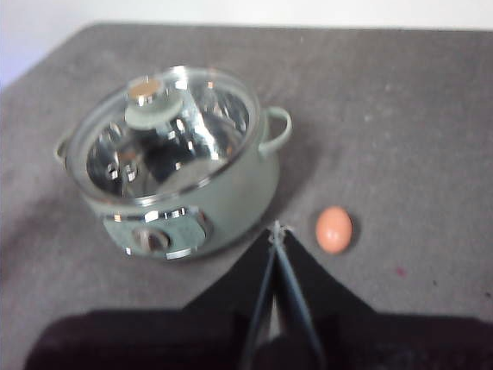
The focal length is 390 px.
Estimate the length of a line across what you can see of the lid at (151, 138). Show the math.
Real size ≈ 23.5 cm
Opposite edges: (67, 169), (257, 100)
Size in pixels = √((257 - 67)² + (169 - 100)²) = 202 px
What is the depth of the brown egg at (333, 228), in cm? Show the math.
Real size ≈ 5.5 cm
Opposite edges: (333, 206), (333, 253)
Size in pixels = 253 - 206 = 47 px
Distance = focal length × real size / size in pixels = 390 × 5.5 / 47 = 45.6 cm
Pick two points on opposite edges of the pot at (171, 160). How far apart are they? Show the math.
Real size ≈ 22.0 cm
Opposite edges: (99, 217), (260, 106)
Size in pixels = √((260 - 99)² + (217 - 106)²) = 196 px
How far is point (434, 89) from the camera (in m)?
0.629
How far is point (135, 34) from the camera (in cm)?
95.6
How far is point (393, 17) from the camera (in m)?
0.761
